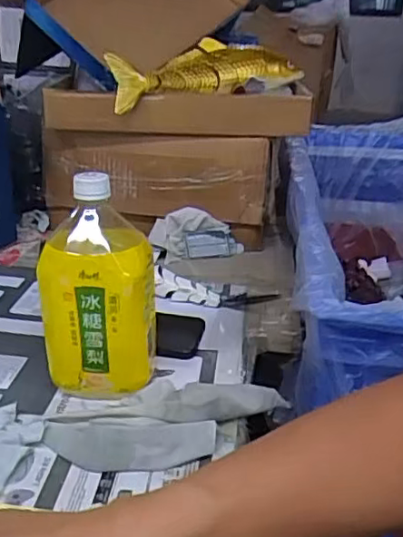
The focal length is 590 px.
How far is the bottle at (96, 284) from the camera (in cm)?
53.4
